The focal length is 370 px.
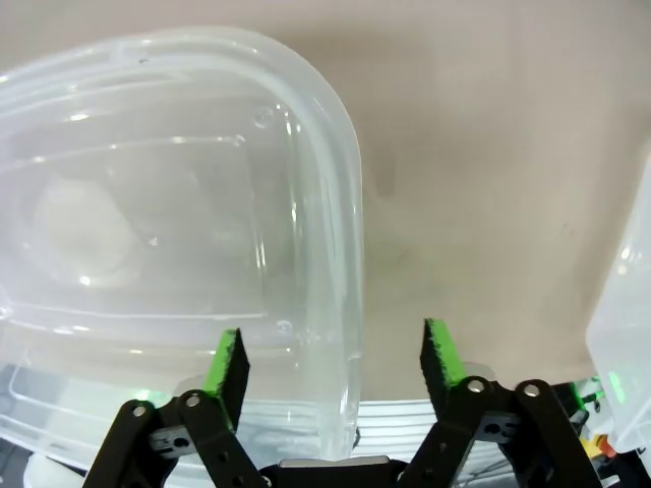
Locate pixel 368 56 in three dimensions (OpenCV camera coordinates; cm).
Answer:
(1.9, -8.5, 14.5)

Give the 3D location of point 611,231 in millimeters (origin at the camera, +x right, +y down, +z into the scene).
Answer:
(184, -13, 188)

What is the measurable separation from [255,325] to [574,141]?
21.7cm

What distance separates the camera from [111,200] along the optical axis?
18.1 centimetres

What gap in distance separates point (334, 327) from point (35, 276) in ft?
0.724

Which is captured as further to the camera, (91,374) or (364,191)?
(91,374)

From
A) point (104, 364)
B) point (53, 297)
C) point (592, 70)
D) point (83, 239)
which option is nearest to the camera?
point (592, 70)

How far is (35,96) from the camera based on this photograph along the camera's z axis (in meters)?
0.146

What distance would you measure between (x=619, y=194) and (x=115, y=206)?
0.300 metres

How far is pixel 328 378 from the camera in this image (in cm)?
25.3

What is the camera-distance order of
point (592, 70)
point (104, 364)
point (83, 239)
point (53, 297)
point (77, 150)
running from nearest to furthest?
1. point (592, 70)
2. point (77, 150)
3. point (83, 239)
4. point (53, 297)
5. point (104, 364)

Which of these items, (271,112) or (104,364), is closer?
(271,112)

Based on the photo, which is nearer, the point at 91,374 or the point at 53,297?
the point at 53,297

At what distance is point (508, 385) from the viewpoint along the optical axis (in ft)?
0.865

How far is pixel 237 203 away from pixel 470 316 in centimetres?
15.8

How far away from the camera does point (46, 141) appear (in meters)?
0.161

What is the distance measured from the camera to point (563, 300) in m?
0.217

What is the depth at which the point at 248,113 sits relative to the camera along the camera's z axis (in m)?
0.159

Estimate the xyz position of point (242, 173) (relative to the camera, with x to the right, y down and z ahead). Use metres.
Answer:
(-0.041, -0.038, 0.174)

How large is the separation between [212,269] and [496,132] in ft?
0.556

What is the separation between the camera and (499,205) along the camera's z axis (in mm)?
182

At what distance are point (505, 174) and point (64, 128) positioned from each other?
0.237 meters

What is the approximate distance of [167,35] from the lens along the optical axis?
13.8 centimetres
